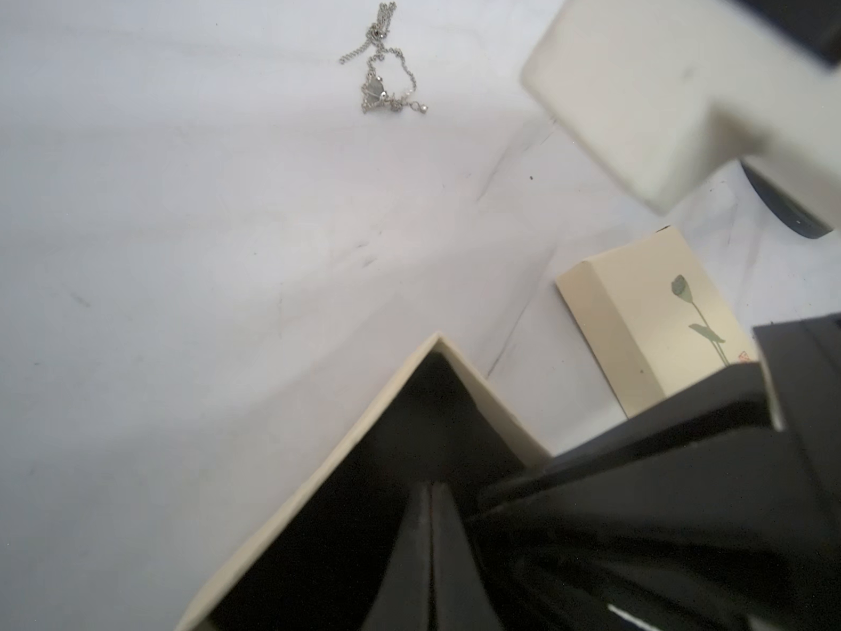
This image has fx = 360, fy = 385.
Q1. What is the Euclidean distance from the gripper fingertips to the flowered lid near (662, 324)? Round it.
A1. 13 centimetres from the fingertips.

